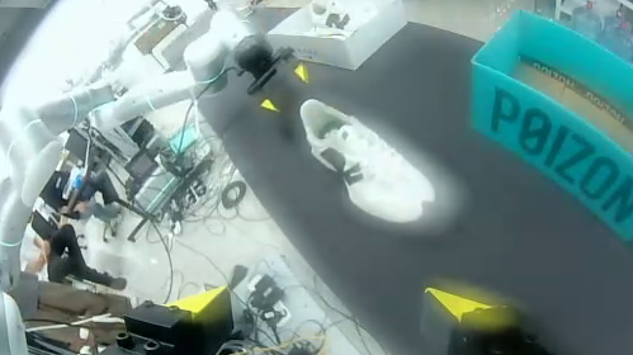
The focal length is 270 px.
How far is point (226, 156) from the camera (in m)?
1.942
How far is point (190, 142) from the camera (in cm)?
204.8
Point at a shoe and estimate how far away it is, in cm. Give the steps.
Location: (371, 160)
Edge pixels: (344, 181), (381, 137)
Span in pixels = √((381 − 344)² + (181 − 137)²) = 57 px
Real span ≈ 9.6 cm
Distance = focal length × real span ÷ span in pixels = 270 × 9.6 ÷ 57 = 45.5 cm
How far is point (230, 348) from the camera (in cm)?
99.4
